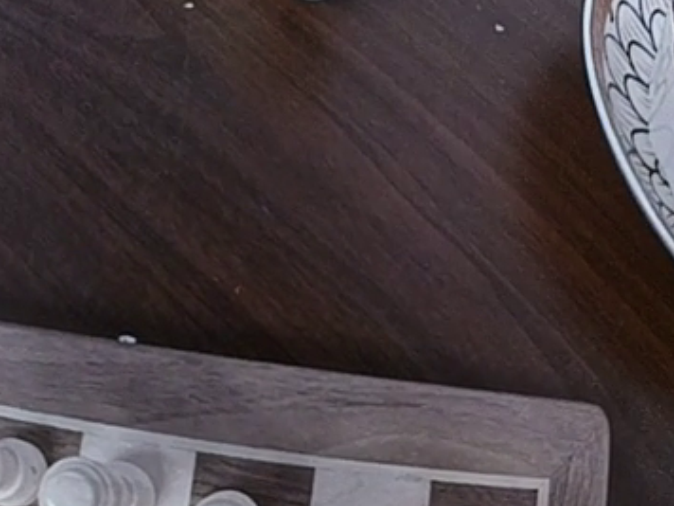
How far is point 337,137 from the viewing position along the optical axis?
0.220 m

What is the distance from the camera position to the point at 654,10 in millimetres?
240

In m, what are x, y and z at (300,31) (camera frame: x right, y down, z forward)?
(-0.013, -0.085, 0.236)

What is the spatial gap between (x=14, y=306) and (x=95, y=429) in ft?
0.198

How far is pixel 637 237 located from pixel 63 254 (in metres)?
0.200

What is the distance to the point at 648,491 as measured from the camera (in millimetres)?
188

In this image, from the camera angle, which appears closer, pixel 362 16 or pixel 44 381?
pixel 44 381

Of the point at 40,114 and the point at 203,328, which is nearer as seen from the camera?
the point at 203,328

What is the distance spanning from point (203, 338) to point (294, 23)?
0.412 ft

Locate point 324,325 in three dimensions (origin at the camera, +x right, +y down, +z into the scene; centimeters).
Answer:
(-0.4, 2.2, 19.6)

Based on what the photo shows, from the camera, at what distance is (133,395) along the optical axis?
159 millimetres

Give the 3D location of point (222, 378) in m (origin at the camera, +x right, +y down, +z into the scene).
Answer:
(-0.030, 0.032, 0.163)

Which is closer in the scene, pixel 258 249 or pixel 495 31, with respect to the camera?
pixel 258 249

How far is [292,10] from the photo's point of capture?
0.786 feet

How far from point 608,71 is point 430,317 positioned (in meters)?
0.111

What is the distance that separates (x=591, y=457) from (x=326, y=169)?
0.406ft

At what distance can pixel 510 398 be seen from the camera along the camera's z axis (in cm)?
16.9

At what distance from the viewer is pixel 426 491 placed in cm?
15.8

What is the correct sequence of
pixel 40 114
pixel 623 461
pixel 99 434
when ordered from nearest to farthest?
1. pixel 99 434
2. pixel 623 461
3. pixel 40 114

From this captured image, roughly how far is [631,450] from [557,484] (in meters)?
0.048

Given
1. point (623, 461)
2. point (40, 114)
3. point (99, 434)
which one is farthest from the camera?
point (40, 114)

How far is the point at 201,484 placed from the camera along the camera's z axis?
0.153 meters

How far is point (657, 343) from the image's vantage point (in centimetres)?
20.7
